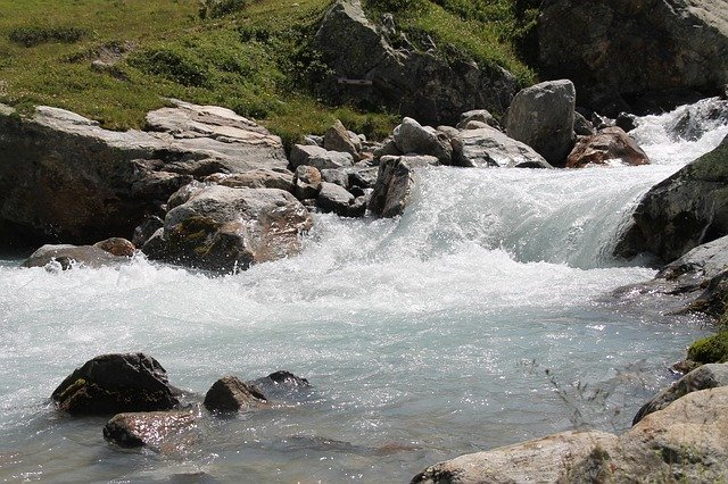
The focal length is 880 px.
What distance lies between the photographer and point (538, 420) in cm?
880

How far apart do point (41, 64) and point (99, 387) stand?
77.6ft

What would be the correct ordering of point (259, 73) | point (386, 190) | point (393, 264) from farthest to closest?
point (259, 73)
point (386, 190)
point (393, 264)

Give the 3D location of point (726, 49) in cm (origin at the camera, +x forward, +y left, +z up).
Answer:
(3588, -1482, 789)

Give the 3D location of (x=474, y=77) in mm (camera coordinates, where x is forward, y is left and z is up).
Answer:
(35125, -4443, 6585)

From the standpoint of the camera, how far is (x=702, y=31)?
35875 millimetres

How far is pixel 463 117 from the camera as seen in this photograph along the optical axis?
103 feet

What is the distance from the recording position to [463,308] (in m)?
14.5

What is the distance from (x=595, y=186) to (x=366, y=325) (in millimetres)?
9119

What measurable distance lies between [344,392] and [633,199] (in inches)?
429

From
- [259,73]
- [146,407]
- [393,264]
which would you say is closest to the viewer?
[146,407]

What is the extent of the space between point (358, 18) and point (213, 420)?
28271mm

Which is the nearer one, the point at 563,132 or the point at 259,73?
the point at 563,132

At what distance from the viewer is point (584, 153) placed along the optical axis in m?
26.4

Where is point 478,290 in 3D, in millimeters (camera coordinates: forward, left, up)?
(15961, -2081, -880)

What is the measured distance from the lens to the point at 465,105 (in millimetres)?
34594

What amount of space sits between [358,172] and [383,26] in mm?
11812

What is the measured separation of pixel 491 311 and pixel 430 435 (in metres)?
5.86

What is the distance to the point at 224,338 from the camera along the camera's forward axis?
13.5 metres

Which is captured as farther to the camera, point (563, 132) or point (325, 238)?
point (563, 132)

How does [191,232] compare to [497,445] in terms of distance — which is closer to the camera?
[497,445]

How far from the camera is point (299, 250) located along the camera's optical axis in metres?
20.5

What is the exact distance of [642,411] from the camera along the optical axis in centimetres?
739
